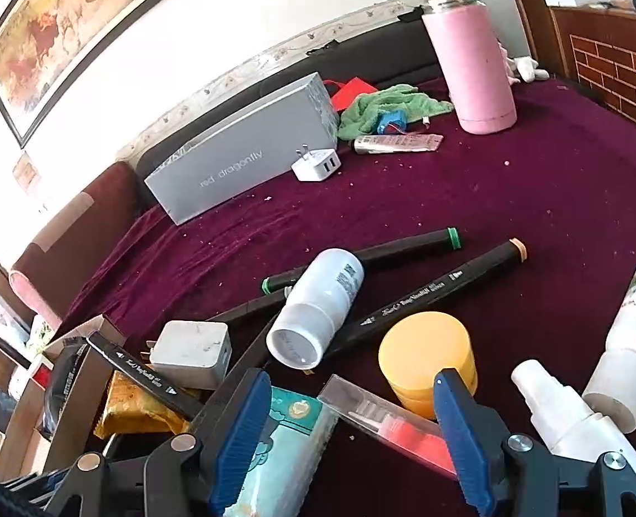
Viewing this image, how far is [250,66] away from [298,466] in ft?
5.577

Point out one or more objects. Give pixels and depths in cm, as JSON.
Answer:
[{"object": "grey box", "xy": [251, 154], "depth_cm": 43.6}, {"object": "pale blue tissue pack", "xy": [279, 470], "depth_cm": 12.7}, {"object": "white spray bottle", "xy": [562, 415], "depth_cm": 8.8}]

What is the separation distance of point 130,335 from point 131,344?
0.019 metres

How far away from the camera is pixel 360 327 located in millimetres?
178

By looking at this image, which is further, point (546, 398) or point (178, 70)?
point (178, 70)

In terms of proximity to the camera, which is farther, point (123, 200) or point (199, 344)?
point (123, 200)

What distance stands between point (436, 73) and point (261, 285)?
130.9 cm

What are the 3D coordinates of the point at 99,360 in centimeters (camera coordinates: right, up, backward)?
(-22.3, -9.5, -28.3)

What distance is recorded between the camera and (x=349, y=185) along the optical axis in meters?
0.348

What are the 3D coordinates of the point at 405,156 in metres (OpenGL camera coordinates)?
(0.090, 0.110, -0.345)

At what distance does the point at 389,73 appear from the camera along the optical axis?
123.9 centimetres

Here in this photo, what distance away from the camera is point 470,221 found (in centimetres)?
22.1

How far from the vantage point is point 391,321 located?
0.570ft

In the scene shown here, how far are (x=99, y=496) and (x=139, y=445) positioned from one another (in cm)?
19.2

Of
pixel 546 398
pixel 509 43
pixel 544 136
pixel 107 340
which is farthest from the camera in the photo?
pixel 509 43

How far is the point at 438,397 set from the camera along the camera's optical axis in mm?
102

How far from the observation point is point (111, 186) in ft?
5.145

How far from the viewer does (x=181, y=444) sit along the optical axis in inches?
2.82
